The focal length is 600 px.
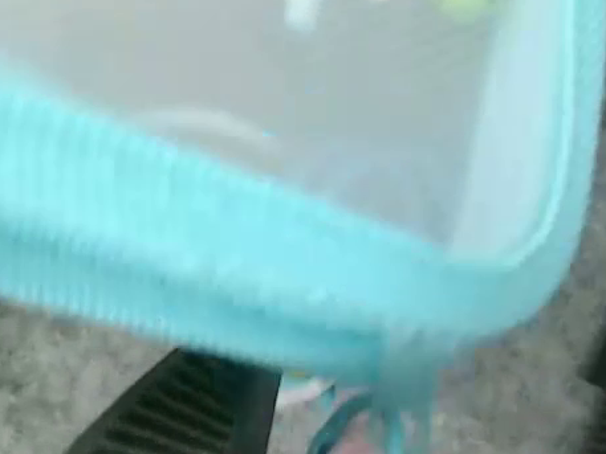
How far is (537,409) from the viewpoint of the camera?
160 mm

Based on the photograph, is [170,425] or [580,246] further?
[580,246]

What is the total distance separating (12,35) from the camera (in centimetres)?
14.9

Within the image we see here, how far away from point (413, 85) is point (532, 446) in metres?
0.102

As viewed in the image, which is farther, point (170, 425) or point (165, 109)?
point (165, 109)

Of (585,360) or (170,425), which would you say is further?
(585,360)

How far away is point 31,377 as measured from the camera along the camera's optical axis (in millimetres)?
164

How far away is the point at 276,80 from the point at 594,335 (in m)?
0.108

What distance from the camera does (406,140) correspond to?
15.1cm

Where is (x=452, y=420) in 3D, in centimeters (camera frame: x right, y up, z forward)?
(4.0, -5.2, 16.1)

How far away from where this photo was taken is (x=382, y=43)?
148 mm

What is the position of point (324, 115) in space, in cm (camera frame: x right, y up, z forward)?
(0.5, 2.8, 15.0)

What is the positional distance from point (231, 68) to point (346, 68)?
29 mm

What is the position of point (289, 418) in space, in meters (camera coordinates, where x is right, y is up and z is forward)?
(-0.003, -0.051, 0.163)

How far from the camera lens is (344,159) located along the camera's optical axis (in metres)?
0.150

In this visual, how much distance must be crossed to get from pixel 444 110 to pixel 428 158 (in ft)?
0.042

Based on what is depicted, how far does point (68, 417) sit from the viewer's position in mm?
165

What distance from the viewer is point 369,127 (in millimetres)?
150

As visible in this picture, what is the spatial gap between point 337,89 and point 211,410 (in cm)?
8.7

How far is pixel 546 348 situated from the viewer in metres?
0.158

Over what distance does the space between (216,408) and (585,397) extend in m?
0.112
